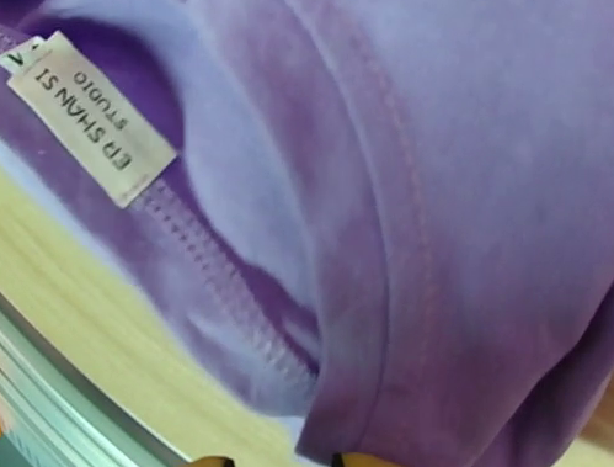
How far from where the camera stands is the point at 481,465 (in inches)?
3.45

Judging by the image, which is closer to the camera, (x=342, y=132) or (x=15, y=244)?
(x=342, y=132)

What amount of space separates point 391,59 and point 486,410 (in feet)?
0.191

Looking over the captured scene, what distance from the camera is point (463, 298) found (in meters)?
0.076

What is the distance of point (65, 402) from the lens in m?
0.228

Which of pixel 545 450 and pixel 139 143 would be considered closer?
pixel 545 450

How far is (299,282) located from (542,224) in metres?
0.044

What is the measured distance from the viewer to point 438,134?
7.3cm

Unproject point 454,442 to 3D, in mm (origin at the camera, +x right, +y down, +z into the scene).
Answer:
(26, 37, 83)

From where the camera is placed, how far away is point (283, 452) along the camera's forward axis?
0.485 feet

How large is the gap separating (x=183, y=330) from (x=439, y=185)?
0.060 metres

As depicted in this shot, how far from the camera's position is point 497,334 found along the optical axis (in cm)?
7.6

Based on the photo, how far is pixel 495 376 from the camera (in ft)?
0.253

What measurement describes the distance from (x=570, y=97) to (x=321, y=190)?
40 millimetres

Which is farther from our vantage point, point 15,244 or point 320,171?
point 15,244

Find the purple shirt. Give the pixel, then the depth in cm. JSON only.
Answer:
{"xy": [457, 78], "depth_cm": 7.0}

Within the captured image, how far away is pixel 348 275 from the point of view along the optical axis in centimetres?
7.9

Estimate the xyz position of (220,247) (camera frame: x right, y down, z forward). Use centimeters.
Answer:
(-1.7, 0.3, 10.1)
